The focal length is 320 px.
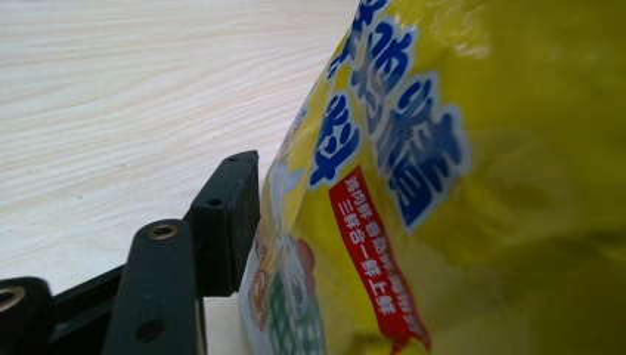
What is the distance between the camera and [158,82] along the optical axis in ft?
0.83

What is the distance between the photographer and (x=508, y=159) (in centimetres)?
4.4

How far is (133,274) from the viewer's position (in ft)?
0.21

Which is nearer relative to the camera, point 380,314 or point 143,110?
point 380,314

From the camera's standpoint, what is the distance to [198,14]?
0.34 m

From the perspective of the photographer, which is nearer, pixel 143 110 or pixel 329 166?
pixel 329 166

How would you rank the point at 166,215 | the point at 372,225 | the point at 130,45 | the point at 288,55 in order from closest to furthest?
the point at 372,225 < the point at 166,215 < the point at 130,45 < the point at 288,55

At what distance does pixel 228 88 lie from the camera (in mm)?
278

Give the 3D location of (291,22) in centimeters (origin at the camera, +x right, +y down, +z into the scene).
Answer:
(-2.6, -19.0, 39.2)

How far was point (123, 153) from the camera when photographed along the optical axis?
20.5 centimetres

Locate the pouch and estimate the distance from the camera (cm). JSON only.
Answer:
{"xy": [458, 184], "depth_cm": 4.9}

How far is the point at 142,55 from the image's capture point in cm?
26.7

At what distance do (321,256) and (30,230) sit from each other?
166mm

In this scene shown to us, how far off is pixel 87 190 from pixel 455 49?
0.20m

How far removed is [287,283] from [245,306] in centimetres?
5.8

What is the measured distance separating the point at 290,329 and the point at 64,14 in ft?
1.06

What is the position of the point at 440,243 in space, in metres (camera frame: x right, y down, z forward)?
(0.021, 0.011, 0.052)

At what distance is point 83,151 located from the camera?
0.20 m
